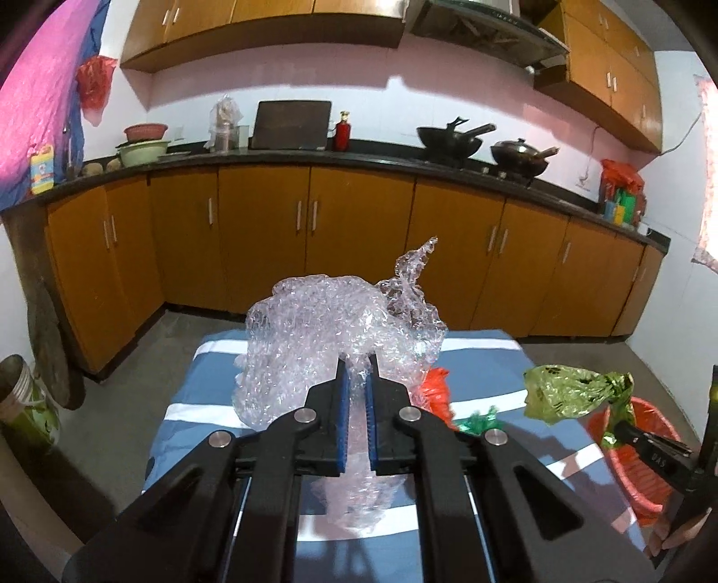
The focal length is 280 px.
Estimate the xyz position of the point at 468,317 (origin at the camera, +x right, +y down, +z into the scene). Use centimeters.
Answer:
(49.5, 11.6, 118.1)

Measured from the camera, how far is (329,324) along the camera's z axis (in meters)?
0.14

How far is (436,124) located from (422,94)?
195mm

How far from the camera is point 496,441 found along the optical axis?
0.06 m

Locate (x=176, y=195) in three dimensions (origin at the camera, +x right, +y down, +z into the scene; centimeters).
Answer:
(-76.3, -40.1, 92.5)

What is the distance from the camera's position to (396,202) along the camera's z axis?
3.137 ft

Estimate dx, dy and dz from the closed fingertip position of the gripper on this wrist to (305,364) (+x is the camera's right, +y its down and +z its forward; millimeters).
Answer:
(-26, 2, 3)

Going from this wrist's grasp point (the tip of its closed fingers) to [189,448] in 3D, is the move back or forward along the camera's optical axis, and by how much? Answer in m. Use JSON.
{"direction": "forward", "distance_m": 0.091}

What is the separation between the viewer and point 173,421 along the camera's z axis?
0.807ft

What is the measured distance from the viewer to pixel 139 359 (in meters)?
0.89

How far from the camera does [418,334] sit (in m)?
0.13

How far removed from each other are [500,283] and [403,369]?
1.15 meters

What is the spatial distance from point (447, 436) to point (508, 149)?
4.582 feet

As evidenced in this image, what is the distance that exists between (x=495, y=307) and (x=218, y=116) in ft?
5.34

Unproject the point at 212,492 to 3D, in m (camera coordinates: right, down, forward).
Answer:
(-0.033, 0.046, 0.044)

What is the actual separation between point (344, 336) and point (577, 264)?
142.8 centimetres

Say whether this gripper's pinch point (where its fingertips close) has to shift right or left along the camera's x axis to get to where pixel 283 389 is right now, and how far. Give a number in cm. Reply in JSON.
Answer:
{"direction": "left", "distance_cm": 3.8}

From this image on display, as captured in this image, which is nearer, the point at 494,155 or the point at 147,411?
the point at 147,411

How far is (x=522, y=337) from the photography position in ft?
4.25

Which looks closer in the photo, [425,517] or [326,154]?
[425,517]

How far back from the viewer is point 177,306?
120.8 cm

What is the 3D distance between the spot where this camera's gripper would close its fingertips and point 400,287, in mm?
44

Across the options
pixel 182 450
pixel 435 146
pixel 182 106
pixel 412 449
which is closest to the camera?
pixel 412 449

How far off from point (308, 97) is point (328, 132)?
24.4cm

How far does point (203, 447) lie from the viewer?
0.190ft

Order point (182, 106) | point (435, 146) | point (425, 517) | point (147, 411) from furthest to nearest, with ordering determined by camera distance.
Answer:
point (182, 106), point (435, 146), point (147, 411), point (425, 517)

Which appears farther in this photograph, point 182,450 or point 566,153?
point 566,153
